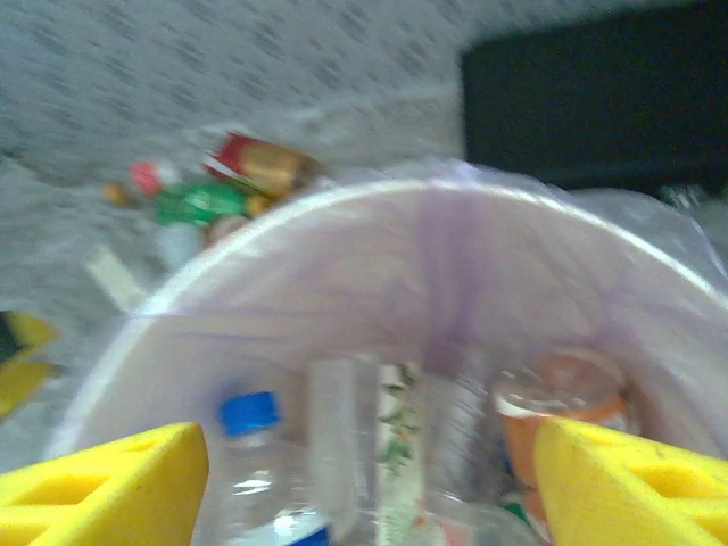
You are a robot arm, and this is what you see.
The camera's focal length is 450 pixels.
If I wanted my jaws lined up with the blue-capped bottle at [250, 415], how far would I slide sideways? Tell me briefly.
Roughly 0.059 metres left.
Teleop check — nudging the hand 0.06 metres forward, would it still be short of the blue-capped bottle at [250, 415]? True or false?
true
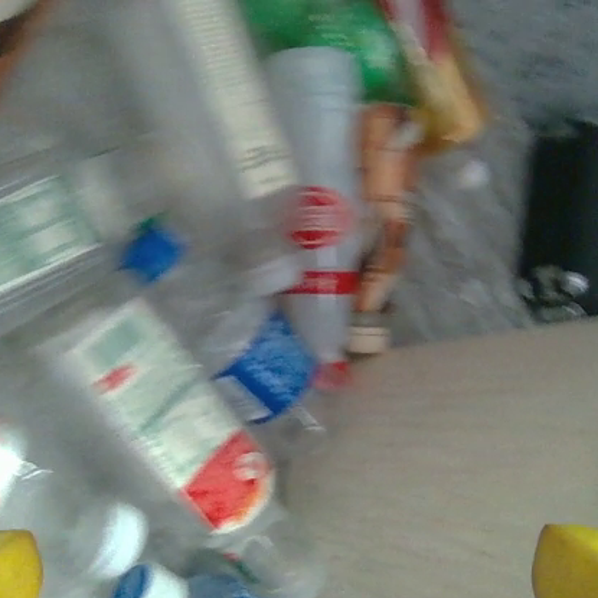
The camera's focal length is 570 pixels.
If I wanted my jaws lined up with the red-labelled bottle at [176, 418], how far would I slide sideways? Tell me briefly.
Roughly 0.047 metres left.
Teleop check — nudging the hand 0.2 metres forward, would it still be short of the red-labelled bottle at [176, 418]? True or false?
false
